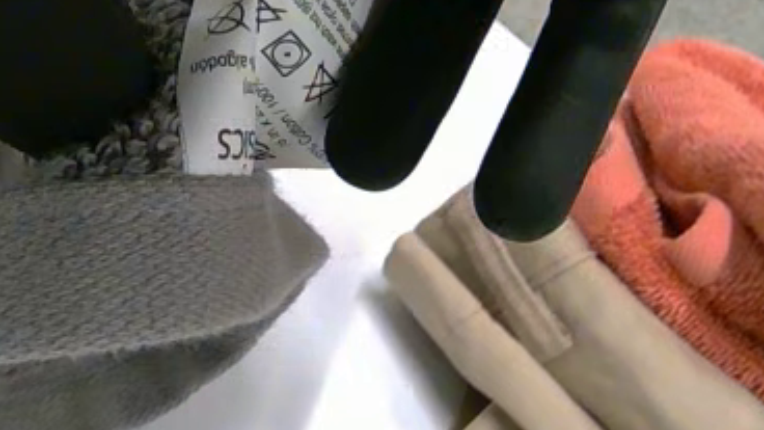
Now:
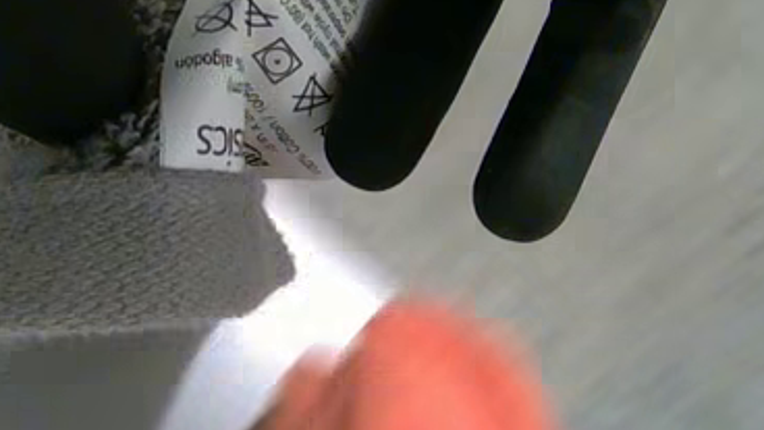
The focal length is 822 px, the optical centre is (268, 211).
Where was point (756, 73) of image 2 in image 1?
out of view
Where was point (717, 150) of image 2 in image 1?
out of view
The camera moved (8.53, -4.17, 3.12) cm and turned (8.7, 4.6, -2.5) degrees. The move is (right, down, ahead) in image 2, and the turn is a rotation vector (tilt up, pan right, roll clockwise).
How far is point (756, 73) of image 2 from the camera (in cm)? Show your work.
Same point in image 1: out of view, so can't triangulate
Depth by eye: about 51.0 cm
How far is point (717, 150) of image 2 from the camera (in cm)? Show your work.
Same point in image 1: out of view, so can't triangulate
Depth by eye: about 52.9 cm
